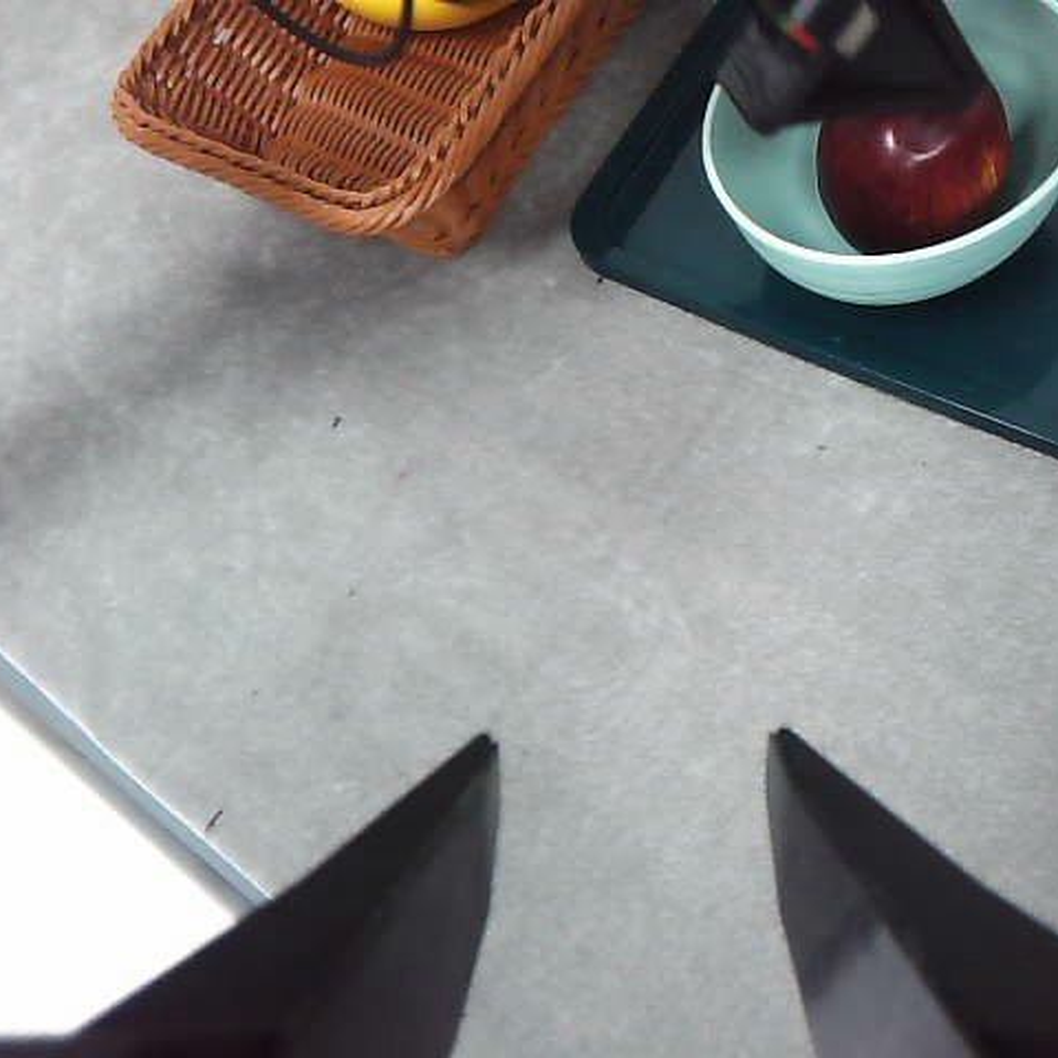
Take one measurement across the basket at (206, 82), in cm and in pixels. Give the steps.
Actual span ≈ 17.9 cm
Edges: (120, 127), (547, 127)
Span in the image = 547 - 120 = 427 px
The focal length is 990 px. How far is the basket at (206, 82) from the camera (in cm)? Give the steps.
Distance from the camera = focal length × actual span / span in the image = 990 × 17.9 / 427 = 41.5 cm
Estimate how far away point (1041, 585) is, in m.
0.302
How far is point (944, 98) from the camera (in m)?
0.297
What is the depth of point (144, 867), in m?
0.351
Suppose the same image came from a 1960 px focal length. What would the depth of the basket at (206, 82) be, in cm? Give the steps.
Distance from the camera = focal length × actual span / span in the image = 1960 × 17.9 / 427 = 82.2 cm
